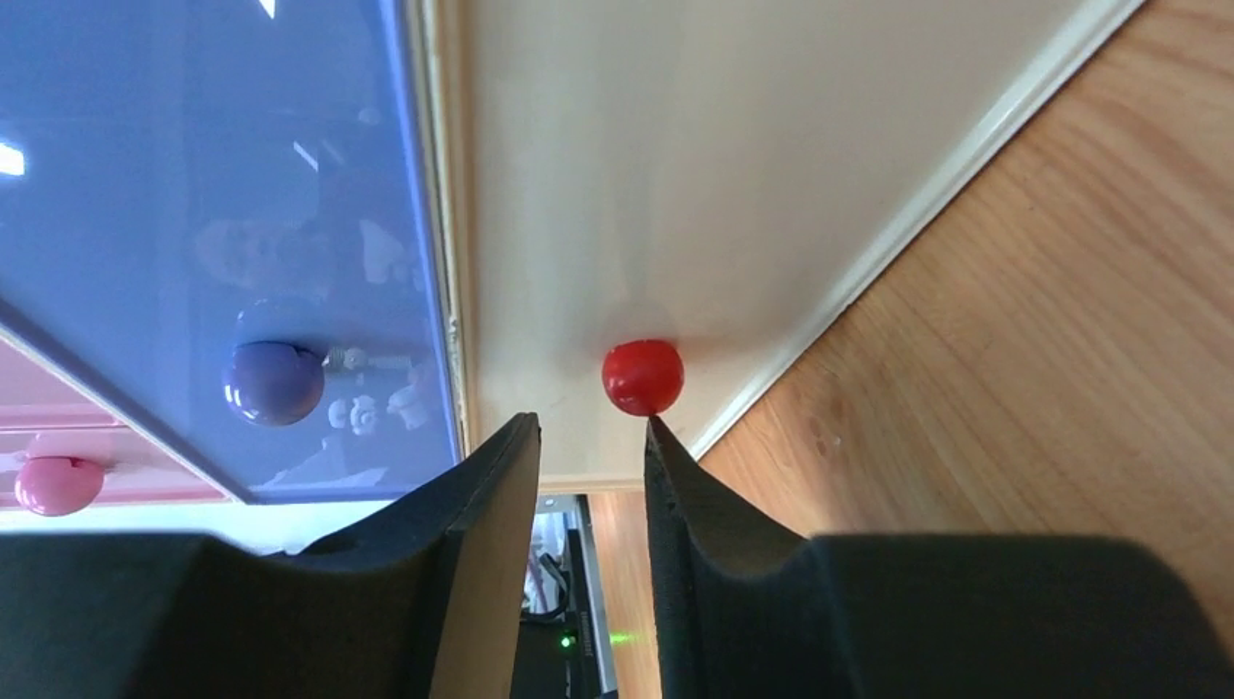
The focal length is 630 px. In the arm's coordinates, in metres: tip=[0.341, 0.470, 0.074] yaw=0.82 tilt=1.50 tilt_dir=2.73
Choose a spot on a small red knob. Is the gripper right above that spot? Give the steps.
Small red knob: at (645, 370)
Spot straight below the gripper: (586, 428)
Offset right in the image ≈ 0.021 m
Offset up in the image ≈ 0.008 m
Image right, in the arm's axes = (cos(yaw), sin(yaw)) = (cos(0.82), sin(0.82)) = (0.682, 0.731)
Image up, in the arm's axes = (-sin(yaw), cos(yaw)) = (-0.731, 0.682)
Move = offset right · image right + offset up · image up = 0.021 · (0.682, 0.731) + 0.008 · (-0.731, 0.682) = (0.008, 0.021) m
New position = tip + move = (0.341, 0.470) + (0.008, 0.021) = (0.349, 0.491) m
Distance to move = √(0.008² + 0.021²) = 0.022 m
Lined up (within 0.02 m)? 0.022 ≥ 0.02, so no
